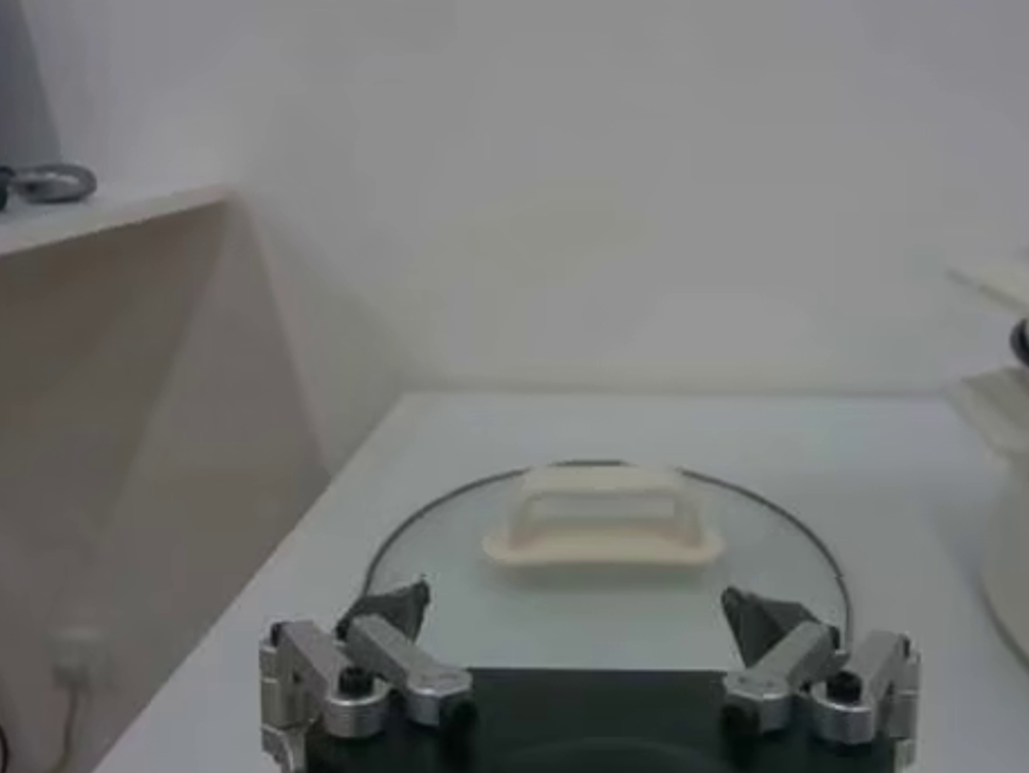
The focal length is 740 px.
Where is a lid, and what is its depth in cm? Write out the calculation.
Location: (600, 614)
Endpoints: (374, 570), (836, 570)
Apparent span = 836 - 374 = 462 px
Actual span ≈ 28.3 cm
Depth = focal length × actual span / apparent span = 740 × 28.3 / 462 = 45.3 cm
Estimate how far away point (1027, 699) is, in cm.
34.7
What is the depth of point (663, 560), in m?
0.41
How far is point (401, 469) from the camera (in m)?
0.59
